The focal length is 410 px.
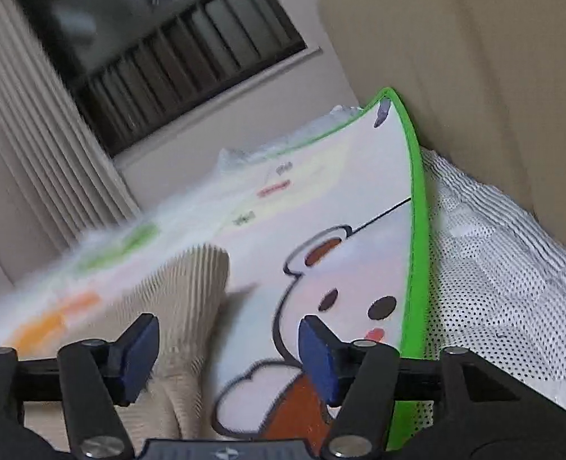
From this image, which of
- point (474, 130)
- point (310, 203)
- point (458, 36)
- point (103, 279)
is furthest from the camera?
point (103, 279)

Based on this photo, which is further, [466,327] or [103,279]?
[103,279]

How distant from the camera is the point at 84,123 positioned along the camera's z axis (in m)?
2.100

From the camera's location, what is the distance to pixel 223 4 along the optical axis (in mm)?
2039

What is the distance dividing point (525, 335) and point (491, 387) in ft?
0.328

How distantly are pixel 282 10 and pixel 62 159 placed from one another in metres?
1.479

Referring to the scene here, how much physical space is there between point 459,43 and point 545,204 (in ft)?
0.371

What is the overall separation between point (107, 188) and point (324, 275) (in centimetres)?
214.6

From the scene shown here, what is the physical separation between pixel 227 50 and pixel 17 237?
5.259ft

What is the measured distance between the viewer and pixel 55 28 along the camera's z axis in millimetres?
2088

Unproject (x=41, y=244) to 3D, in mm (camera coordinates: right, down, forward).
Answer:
(-1441, 94, 2215)

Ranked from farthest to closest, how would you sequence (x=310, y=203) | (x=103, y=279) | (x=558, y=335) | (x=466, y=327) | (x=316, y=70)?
(x=316, y=70) > (x=103, y=279) > (x=310, y=203) > (x=466, y=327) > (x=558, y=335)

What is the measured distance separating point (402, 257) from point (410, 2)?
0.657ft

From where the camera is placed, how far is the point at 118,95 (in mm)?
2222

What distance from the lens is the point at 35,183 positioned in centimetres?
217.0

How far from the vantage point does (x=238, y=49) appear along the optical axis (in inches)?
83.31

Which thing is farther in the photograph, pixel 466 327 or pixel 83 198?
pixel 83 198

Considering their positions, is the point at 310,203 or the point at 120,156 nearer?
the point at 310,203

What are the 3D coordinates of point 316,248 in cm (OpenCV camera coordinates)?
(2.7, 1.5, 34.0)

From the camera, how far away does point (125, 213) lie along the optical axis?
2.209 metres

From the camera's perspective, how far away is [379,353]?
94 mm

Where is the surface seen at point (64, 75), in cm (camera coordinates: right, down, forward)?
(-131.4, -95.6, 218.8)

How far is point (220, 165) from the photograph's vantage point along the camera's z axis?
118.5 centimetres
